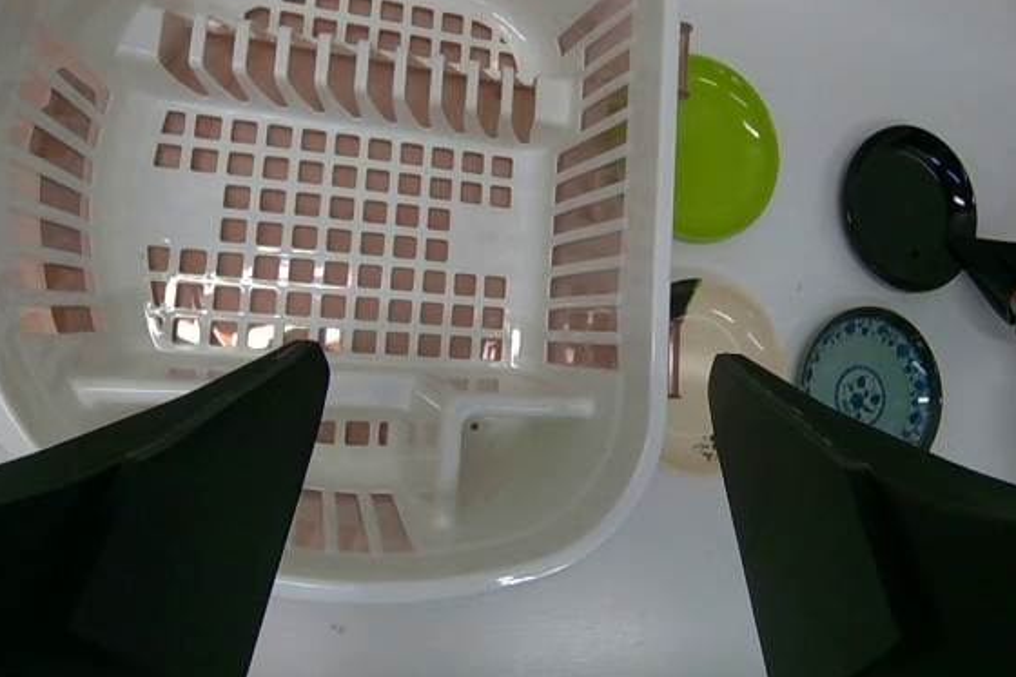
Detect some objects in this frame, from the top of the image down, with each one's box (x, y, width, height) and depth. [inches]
1. green plate: [673, 54, 107, 187]; 23.1 in
2. black plate: [842, 125, 134, 167]; 25.4 in
3. cream plate: [660, 270, 126, 204]; 22.5 in
4. blue patterned plate: [800, 307, 142, 141]; 24.3 in

